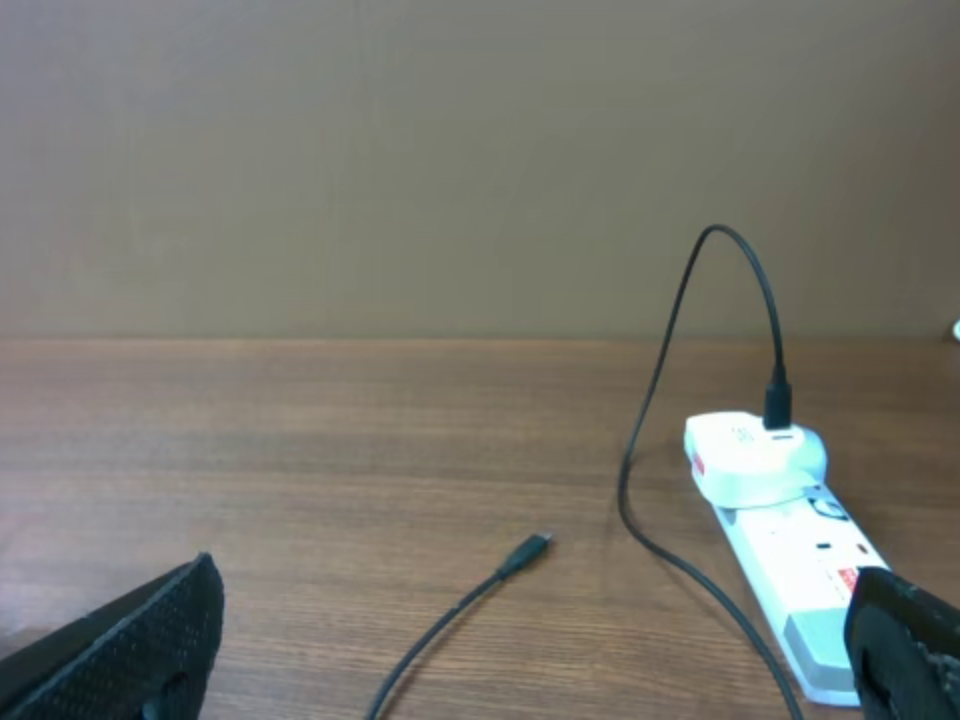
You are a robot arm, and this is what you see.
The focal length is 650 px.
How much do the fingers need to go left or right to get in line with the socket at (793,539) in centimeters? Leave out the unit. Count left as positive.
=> -12.9
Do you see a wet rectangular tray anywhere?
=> No
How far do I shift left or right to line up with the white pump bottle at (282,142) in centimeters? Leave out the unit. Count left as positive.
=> Not found
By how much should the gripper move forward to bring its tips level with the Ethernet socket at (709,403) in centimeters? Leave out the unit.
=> Ethernet socket not visible
